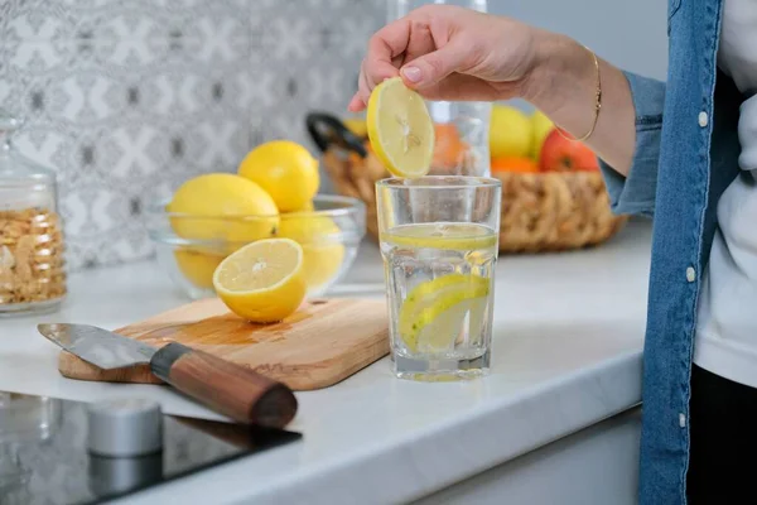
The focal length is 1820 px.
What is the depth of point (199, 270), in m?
1.367
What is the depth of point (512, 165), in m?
1.647
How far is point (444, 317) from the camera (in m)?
1.109
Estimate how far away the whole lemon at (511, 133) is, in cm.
171.5
